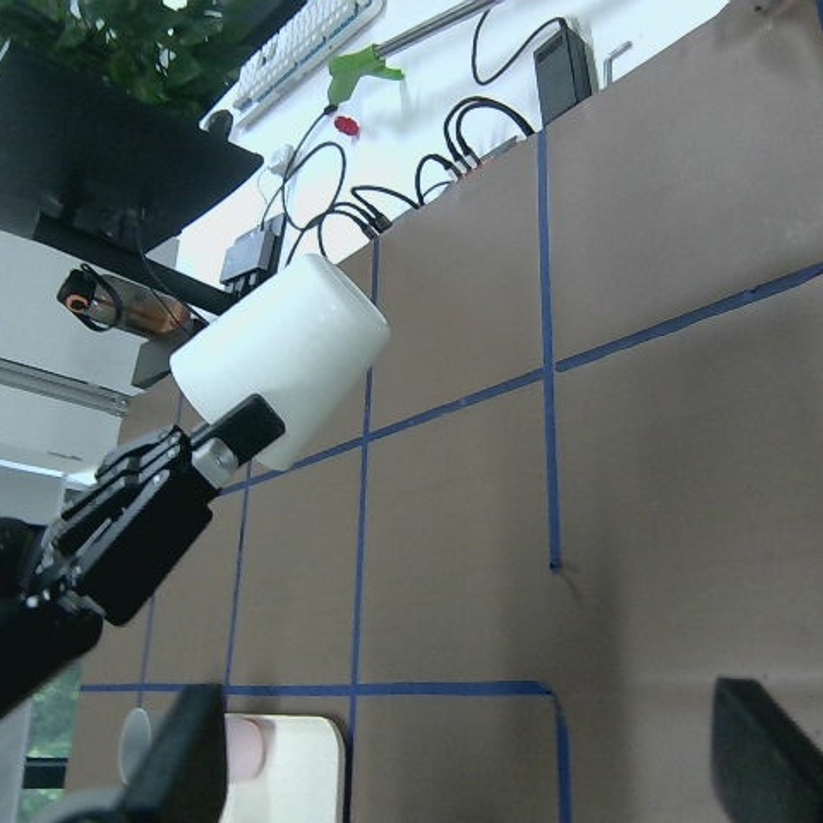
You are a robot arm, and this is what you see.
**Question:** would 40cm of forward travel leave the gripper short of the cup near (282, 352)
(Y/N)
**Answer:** N

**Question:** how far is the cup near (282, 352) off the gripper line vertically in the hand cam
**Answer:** I'd say 6.0cm up.

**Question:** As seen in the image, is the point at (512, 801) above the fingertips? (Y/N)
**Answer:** N.

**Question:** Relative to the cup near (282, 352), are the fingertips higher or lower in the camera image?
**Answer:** The fingertips are lower in the camera image.

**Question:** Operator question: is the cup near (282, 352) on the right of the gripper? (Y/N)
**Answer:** N

